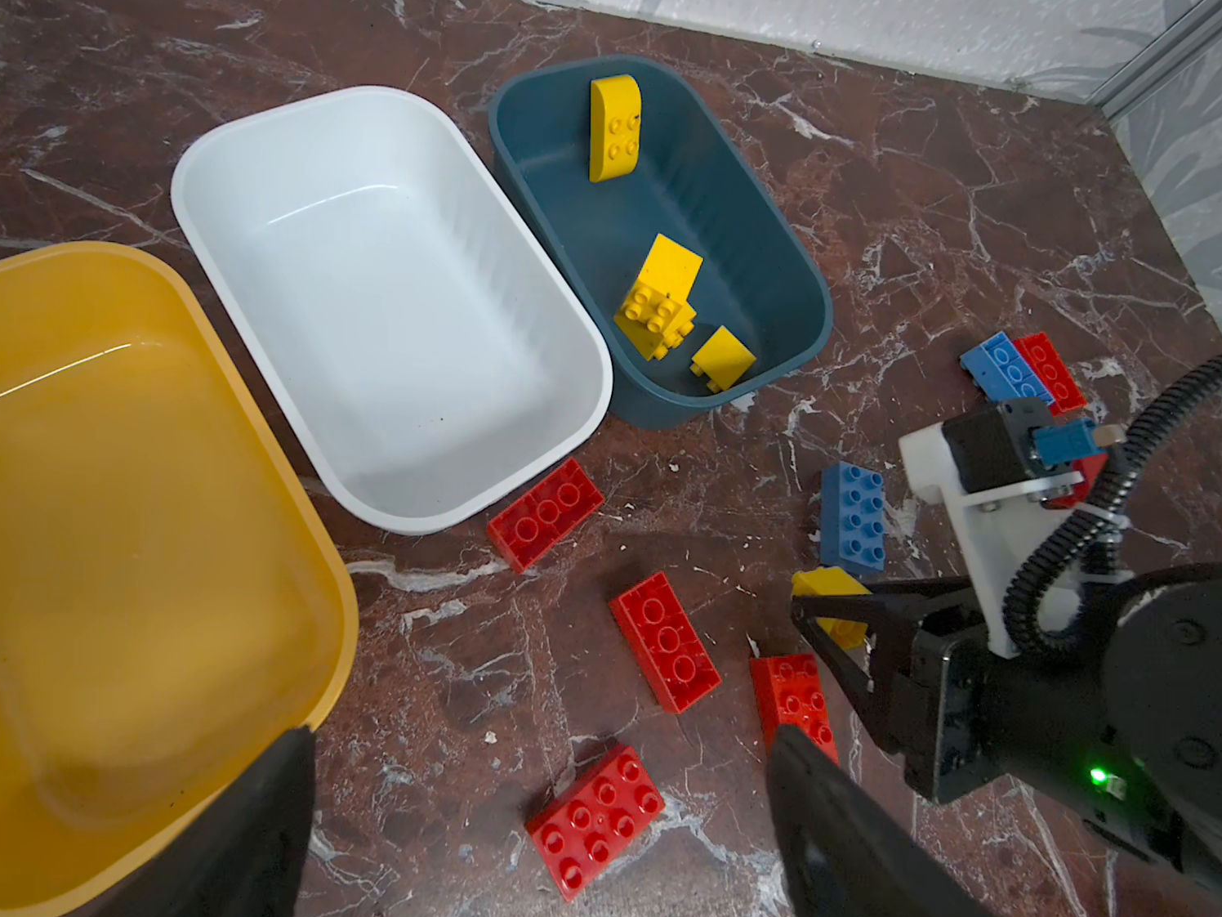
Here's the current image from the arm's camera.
Query: The white tub at <421, 335> lands on which side, left or right, if the image is flipped side-to-side?
Result: Right.
Query: If the camera pans left, will the yellow tub at <66, 587> drift toward the middle of the frame?
Result: Yes.
